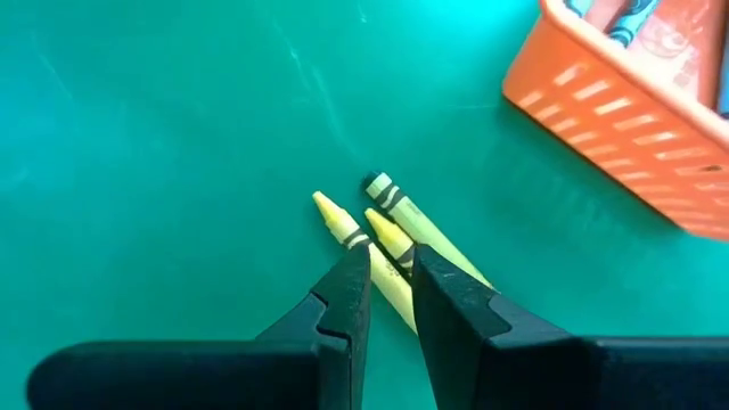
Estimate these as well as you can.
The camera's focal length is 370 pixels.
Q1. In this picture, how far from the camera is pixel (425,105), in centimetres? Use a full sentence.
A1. The estimated depth of pixel (425,105) from the camera is 13.5cm.

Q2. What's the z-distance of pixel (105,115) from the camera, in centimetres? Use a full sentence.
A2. The distance from the camera to pixel (105,115) is 12.7cm.

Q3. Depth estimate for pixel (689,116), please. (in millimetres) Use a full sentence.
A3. The distance between the lens and pixel (689,116) is 79mm.

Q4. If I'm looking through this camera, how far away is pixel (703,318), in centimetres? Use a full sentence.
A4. Looking through the camera, pixel (703,318) is about 13.0cm away.

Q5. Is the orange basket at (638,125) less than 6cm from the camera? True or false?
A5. false

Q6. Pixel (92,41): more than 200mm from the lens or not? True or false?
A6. false

